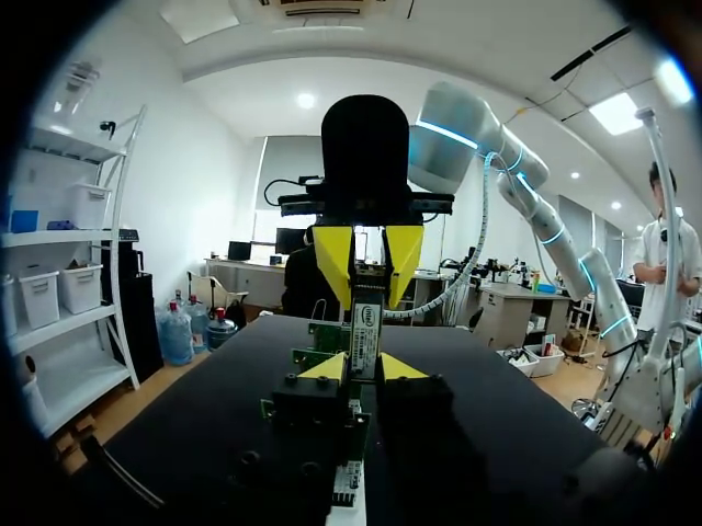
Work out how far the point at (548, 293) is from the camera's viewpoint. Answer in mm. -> The camera is 1878 millimetres from the point at (548, 293).
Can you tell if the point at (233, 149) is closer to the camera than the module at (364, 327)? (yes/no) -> No
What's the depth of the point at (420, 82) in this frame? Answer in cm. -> Roughly 155.8 centimetres.
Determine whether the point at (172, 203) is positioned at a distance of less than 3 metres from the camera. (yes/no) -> Yes
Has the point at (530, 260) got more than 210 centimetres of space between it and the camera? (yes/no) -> Yes
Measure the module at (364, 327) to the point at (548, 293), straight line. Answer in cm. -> Roughly 269.2 centimetres in a straight line.
